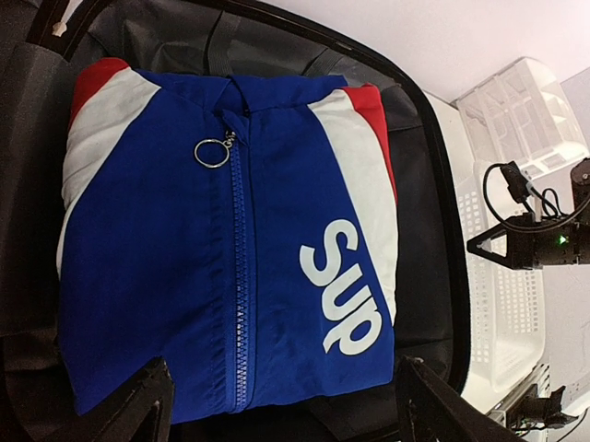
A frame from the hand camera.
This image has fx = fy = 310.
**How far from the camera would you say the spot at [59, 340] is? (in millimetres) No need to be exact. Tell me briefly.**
About 122 mm from the camera.

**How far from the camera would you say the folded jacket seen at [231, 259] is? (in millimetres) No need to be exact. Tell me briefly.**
About 164 mm from the camera.

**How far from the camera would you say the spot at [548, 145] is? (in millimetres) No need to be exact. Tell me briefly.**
About 490 mm from the camera.

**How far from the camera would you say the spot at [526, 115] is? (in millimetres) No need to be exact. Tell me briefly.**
About 536 mm from the camera.

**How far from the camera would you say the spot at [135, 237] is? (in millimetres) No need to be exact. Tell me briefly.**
About 145 mm from the camera.

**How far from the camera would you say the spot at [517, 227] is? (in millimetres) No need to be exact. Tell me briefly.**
About 297 mm from the camera.

